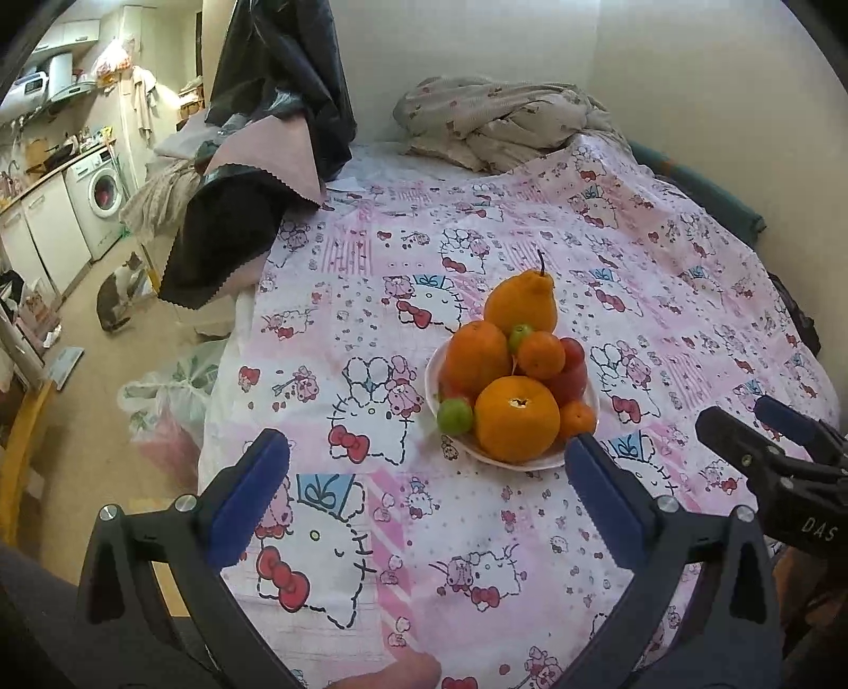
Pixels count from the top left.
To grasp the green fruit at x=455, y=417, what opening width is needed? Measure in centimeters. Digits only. 3.2
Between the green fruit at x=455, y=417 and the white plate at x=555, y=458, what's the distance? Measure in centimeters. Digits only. 11.0
